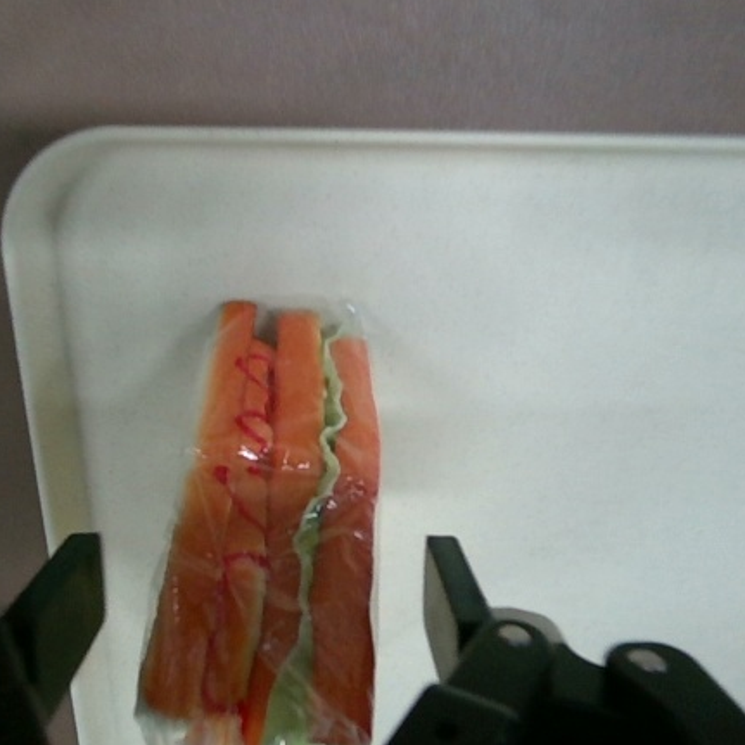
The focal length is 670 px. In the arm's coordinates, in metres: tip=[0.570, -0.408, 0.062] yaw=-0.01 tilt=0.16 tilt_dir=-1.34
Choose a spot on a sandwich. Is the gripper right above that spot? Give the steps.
Sandwich: pixel (268, 521)
Going straight down, the gripper lands at: (267, 555)
Offset right in the image ≈ 0.001 m
Offset up in the image ≈ 0.018 m
Image right, in the arm's axes = (cos(yaw), sin(yaw)) = (cos(-0.01), sin(-0.01)) = (1.000, -0.010)
Image up, in the arm's axes = (-sin(yaw), cos(yaw)) = (0.010, 1.000)
Move = offset right × image right + offset up × image up = 0.001 × (1.000, -0.010) + 0.018 × (0.010, 1.000) = (0.001, 0.018) m
New position = tip + move = (0.570, -0.408) + (0.001, 0.018) = (0.571, -0.390) m
Length of the move = √(0.001² + 0.018²) = 0.018 m
Lined up (within 0.02 m)? 0.018 < 0.02, so yes
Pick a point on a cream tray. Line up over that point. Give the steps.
Cream tray: pixel (590, 351)
Going straight down, the gripper lands at: (267, 555)
Offset right in the image ≈ 0.103 m
Offset up in the image ≈ 0.030 m
Image right, in the arm's axes = (cos(yaw), sin(yaw)) = (cos(-0.01), sin(-0.01)) = (1.000, -0.010)
Image up, in the arm's axes = (-sin(yaw), cos(yaw)) = (0.010, 1.000)
Move = offset right × image right + offset up × image up = 0.103 × (1.000, -0.010) + 0.030 × (0.010, 1.000) = (0.103, 0.029) m
New position = tip + move = (0.570, -0.408) + (0.103, 0.029) = (0.673, -0.379) m
Length of the move = √(0.103² + 0.029²) = 0.107 m
Lined up before the move (within 0.02 m)? 0.107 ≥ 0.02, so no
